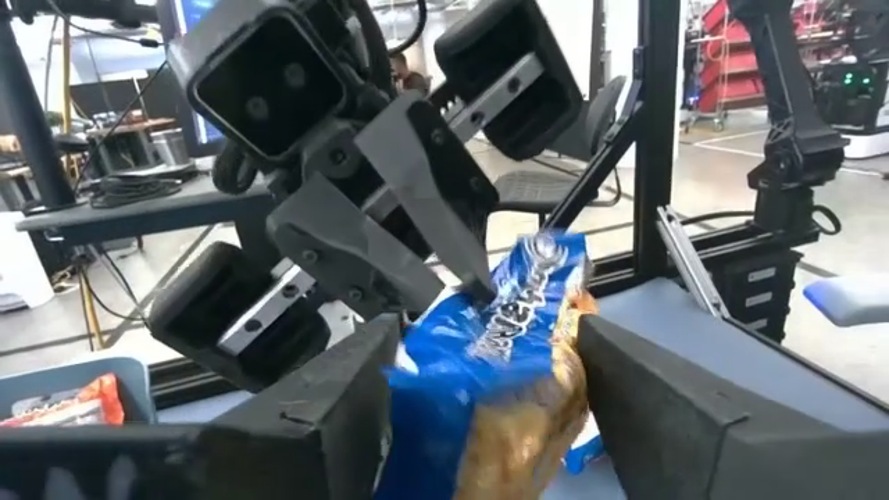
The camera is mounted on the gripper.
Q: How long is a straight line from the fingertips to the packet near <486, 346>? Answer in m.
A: 0.012 m
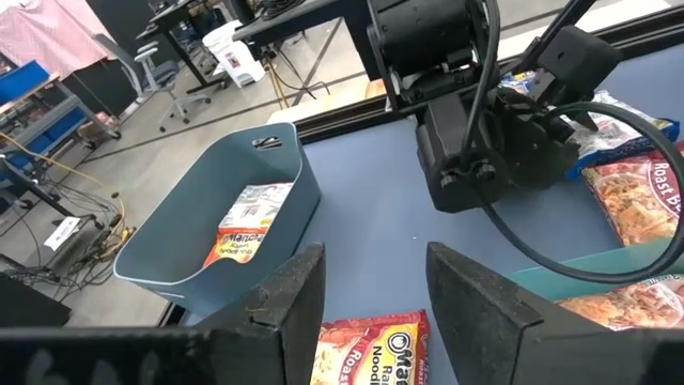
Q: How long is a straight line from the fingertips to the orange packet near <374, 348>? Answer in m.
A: 0.231 m
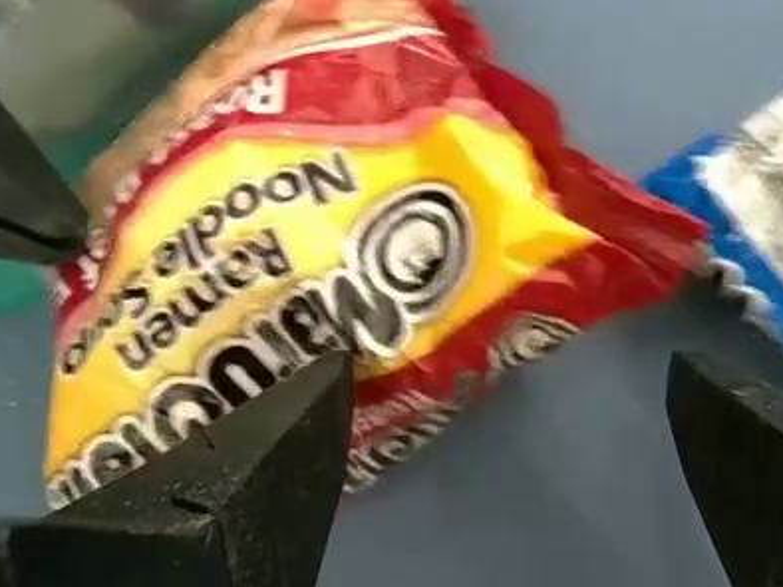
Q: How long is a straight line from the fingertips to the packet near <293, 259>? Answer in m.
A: 0.045 m
